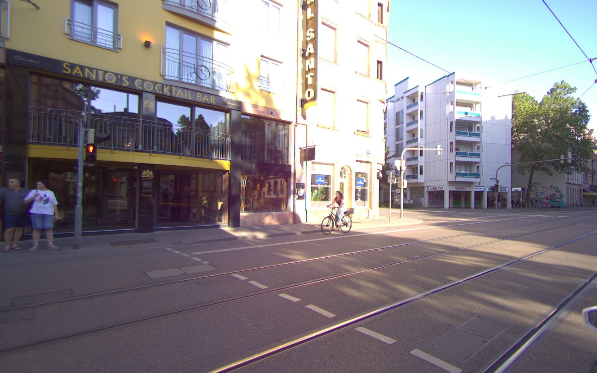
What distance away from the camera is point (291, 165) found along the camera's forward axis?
1542 cm

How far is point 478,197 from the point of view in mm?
50855

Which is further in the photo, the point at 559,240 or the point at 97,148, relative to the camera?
the point at 559,240

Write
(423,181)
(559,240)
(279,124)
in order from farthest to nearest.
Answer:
(423,181)
(279,124)
(559,240)

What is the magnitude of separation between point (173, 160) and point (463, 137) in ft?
139

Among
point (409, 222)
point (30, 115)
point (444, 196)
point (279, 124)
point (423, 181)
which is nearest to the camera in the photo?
point (30, 115)

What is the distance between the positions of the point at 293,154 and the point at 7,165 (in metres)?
10.5

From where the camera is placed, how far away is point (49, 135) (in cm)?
939

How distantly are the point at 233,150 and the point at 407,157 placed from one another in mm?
42230

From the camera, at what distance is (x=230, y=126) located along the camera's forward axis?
43.4ft

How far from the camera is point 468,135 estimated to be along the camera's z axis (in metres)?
43.1

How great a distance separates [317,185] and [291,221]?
5750 millimetres

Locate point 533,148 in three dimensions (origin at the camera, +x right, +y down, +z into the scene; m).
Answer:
(36.25, -6.04, 47.66)

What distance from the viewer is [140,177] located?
1087cm

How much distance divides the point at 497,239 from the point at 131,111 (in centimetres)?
1360

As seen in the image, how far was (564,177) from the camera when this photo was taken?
54928mm

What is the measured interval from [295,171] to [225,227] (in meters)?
4.92

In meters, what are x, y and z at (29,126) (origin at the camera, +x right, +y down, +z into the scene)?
(-8.29, -1.85, 9.36)

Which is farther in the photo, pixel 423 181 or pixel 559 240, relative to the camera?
pixel 423 181

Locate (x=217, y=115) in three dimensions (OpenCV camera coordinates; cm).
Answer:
(-359, -306, 1326)

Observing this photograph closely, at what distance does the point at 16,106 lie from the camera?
8775 mm

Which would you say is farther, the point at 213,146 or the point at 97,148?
the point at 213,146

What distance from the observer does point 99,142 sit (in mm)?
10228
